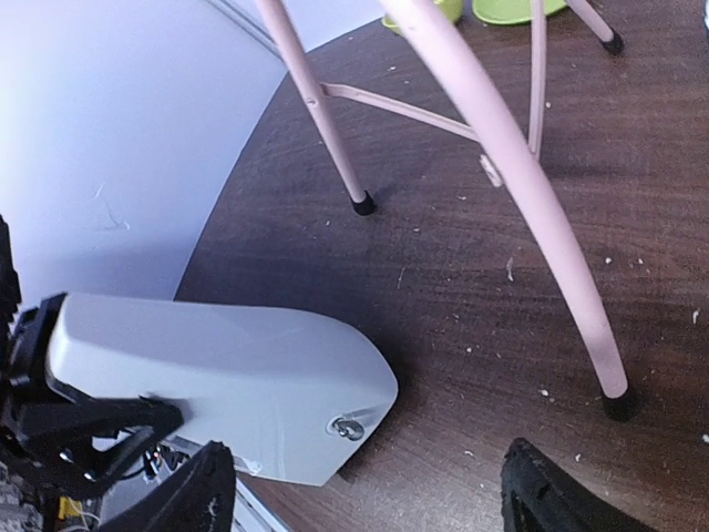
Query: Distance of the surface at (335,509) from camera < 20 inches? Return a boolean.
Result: True
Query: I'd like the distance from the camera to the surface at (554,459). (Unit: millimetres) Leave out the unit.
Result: 175
